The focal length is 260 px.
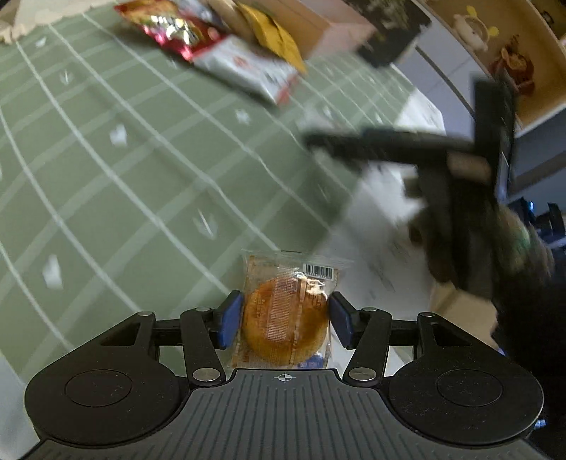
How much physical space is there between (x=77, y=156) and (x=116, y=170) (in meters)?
0.036

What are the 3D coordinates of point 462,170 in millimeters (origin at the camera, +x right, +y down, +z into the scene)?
(120, -43, 145)

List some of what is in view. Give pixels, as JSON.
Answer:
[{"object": "clear crinkly wrapper", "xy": [285, 315]}]

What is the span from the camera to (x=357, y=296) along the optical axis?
0.697 feet

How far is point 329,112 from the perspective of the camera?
0.928 ft

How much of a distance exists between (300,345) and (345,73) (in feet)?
1.254

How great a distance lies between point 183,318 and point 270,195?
0.132m

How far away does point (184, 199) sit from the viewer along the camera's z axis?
0.557ft

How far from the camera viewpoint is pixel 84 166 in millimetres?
140

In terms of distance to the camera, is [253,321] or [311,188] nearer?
[253,321]

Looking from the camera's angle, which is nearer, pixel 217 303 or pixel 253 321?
pixel 253 321

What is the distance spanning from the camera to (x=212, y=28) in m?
0.235

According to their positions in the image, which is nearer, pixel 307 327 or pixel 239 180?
pixel 307 327

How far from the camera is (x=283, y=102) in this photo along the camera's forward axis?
0.249 m

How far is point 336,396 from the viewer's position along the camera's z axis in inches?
2.12

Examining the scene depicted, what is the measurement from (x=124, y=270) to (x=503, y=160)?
24.9cm

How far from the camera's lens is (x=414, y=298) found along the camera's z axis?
247 millimetres

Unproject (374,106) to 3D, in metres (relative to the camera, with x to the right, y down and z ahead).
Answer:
(0.135, -0.190, 0.345)
